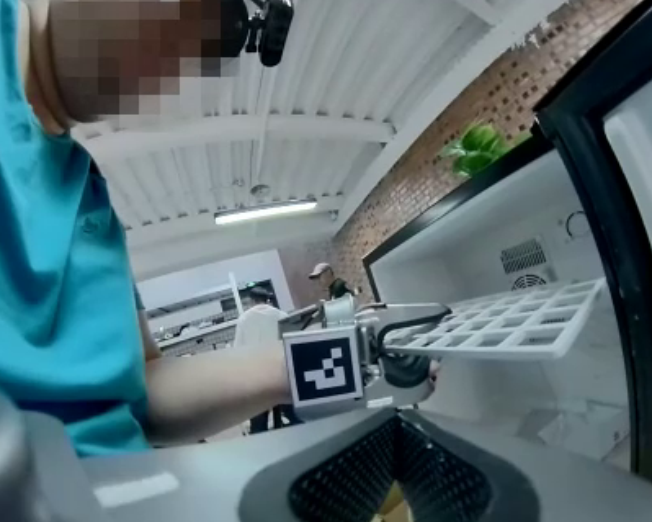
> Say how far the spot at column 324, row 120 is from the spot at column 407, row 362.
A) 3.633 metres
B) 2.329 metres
A
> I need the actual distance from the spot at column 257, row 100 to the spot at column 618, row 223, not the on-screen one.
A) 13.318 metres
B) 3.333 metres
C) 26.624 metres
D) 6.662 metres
B
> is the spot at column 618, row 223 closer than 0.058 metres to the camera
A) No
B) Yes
A
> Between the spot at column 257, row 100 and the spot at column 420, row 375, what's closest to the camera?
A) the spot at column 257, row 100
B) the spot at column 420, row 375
B
